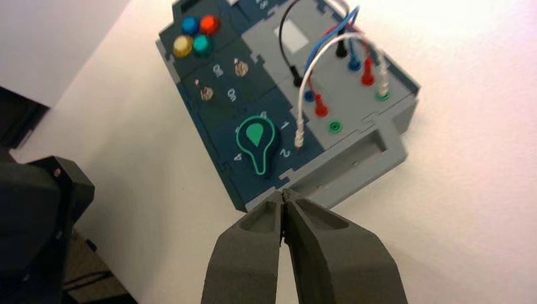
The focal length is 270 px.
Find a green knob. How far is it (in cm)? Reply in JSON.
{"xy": [202, 40], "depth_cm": 35.9}
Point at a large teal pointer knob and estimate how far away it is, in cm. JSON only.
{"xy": [258, 140], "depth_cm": 27.1}
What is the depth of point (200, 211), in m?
0.387
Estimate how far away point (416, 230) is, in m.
0.294
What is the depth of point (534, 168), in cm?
27.9
